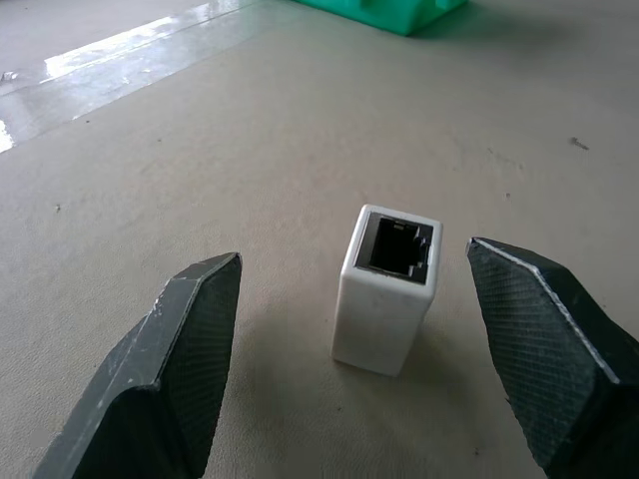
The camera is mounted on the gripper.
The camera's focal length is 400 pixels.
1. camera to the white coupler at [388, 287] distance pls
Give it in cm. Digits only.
7.7
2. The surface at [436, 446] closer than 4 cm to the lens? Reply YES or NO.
NO.
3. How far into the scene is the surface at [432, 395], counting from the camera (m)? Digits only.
0.094
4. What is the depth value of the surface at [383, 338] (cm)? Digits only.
8.8
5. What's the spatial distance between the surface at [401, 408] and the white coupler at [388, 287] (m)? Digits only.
0.034
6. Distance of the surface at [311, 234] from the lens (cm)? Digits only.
12.9
